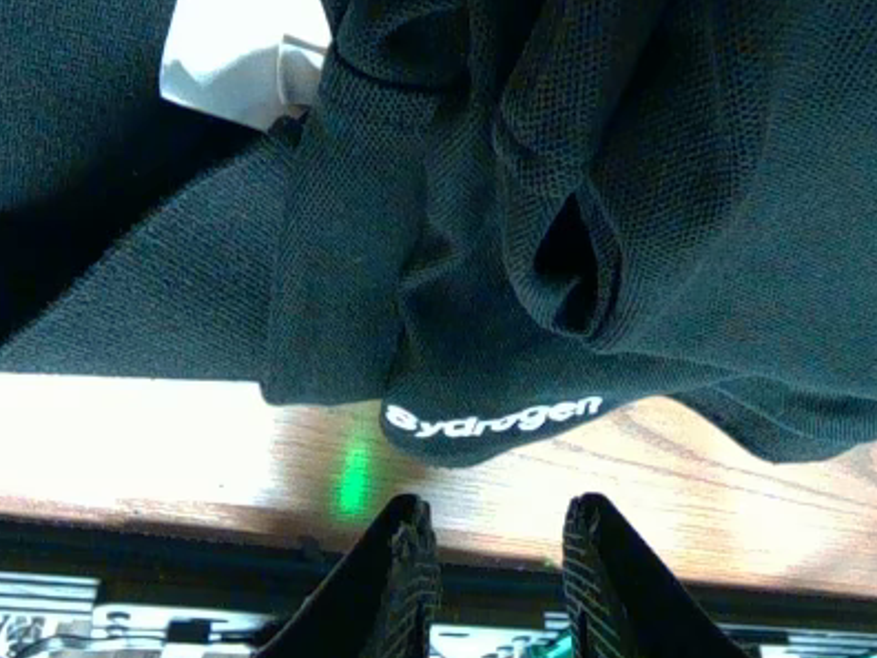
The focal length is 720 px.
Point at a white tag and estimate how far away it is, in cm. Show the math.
Location: (246, 38)
Endpoints: (172, 26), (319, 67)
Apparent span = sqrt((319 - 172)**2 + (67 - 26)**2) = 153 px
Actual span ~ 2.5 cm
Depth = focal length * actual span / apparent span = 720 * 2.5 / 153 = 11.8 cm
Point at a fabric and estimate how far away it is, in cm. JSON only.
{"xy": [758, 52], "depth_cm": 9.6}
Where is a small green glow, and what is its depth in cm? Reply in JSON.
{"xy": [355, 492], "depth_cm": 27.7}
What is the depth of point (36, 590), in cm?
28.1
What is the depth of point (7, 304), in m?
0.14
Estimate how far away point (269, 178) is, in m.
0.13
